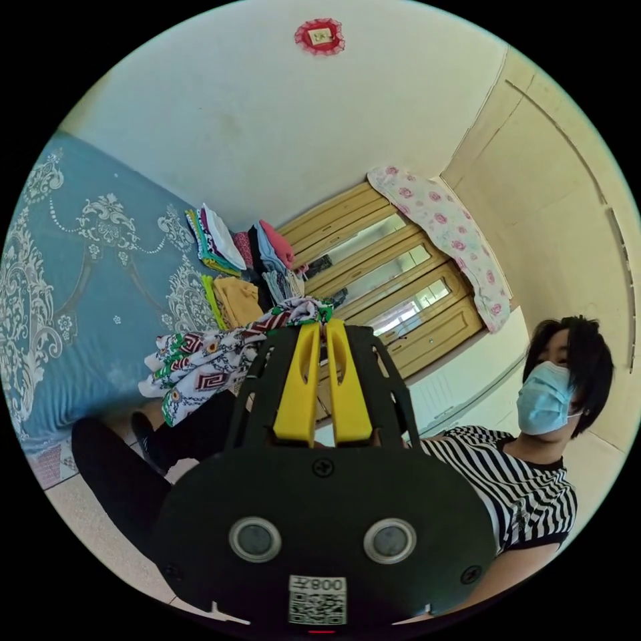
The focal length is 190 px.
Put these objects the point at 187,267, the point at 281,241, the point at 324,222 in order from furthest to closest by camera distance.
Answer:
the point at 324,222, the point at 281,241, the point at 187,267

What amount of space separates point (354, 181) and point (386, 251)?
973mm

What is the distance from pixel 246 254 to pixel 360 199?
147.5 centimetres

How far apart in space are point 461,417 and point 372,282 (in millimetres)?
2339

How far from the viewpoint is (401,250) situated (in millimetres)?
1932

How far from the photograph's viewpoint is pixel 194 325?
0.744 metres

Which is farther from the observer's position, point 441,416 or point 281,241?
point 441,416

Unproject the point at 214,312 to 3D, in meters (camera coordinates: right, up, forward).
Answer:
(-0.588, 0.075, 0.919)

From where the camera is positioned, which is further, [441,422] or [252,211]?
[441,422]

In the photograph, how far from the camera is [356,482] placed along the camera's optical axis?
4.3cm

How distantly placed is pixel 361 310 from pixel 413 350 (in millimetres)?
834

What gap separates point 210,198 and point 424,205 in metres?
2.219

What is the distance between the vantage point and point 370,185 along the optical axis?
1.851 m

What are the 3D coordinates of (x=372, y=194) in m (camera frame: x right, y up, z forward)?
(0.593, 1.554, 1.860)

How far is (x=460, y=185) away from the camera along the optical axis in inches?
68.90

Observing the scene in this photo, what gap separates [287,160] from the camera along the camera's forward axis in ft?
3.924

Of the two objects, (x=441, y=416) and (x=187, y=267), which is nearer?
(x=187, y=267)

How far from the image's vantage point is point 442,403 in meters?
2.169

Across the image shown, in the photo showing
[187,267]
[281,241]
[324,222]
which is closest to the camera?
[187,267]

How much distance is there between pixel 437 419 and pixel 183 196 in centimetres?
376.0

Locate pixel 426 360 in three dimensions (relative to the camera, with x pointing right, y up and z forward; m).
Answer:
(1.301, -0.436, 2.109)

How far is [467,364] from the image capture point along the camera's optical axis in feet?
6.752

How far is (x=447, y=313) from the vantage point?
2.010m
